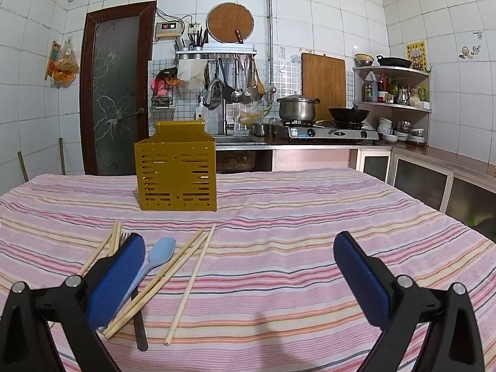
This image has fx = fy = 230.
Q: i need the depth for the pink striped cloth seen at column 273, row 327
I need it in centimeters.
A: I'd estimate 16.6 centimeters.
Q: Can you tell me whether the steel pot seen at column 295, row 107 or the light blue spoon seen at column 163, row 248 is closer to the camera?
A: Going with the light blue spoon.
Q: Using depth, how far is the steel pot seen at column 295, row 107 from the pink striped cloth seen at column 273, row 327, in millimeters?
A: ~1355 millimeters
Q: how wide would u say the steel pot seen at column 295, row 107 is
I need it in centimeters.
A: Maybe 16.4 centimeters.
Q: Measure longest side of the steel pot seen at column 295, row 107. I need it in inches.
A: Somewhere around 9.2 inches.
